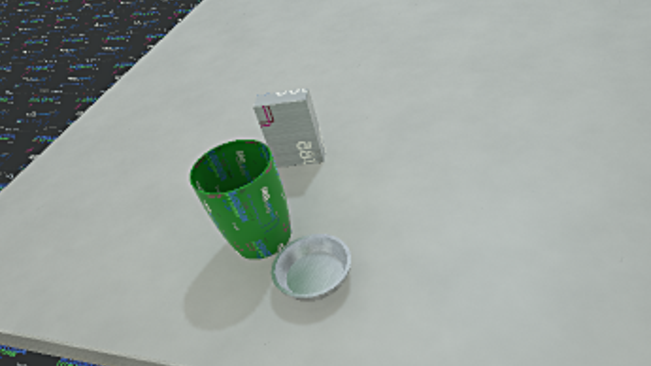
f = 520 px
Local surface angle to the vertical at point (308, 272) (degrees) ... 90
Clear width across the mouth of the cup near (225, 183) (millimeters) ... 62
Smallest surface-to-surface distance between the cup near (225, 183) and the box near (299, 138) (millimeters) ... 60
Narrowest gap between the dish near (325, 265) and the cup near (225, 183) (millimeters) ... 12
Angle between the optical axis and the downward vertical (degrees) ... 51
